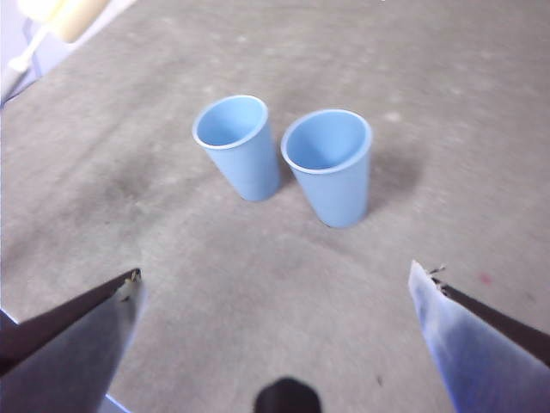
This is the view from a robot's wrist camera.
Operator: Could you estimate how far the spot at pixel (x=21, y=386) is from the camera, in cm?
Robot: approximately 6.5 cm
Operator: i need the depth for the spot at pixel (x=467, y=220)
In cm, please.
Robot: approximately 38.9 cm
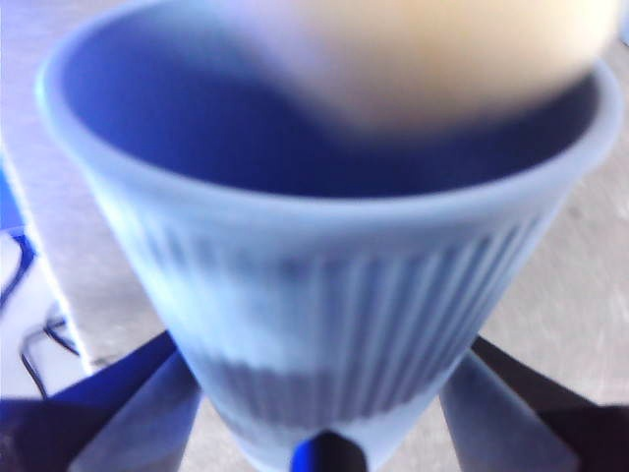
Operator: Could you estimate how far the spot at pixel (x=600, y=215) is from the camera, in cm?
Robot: approximately 25.5 cm
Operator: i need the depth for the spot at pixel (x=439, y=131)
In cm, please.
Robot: approximately 10.4 cm
